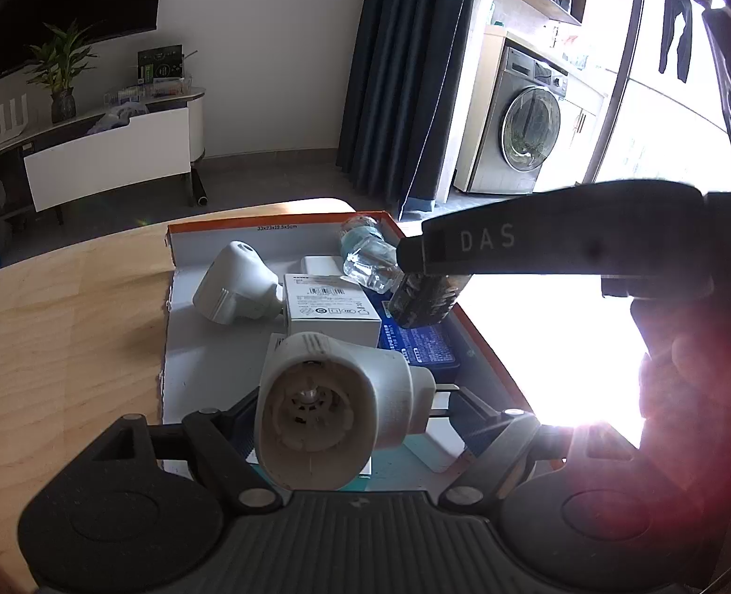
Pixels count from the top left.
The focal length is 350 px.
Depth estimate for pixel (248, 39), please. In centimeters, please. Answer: Depth: 109.1 centimeters.
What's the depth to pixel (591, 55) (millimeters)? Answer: 1652 millimeters, roughly.
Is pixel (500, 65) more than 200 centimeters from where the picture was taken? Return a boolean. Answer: False
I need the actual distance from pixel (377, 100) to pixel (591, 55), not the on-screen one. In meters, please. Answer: I get 1.901 meters.
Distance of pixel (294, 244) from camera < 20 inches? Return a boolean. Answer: True
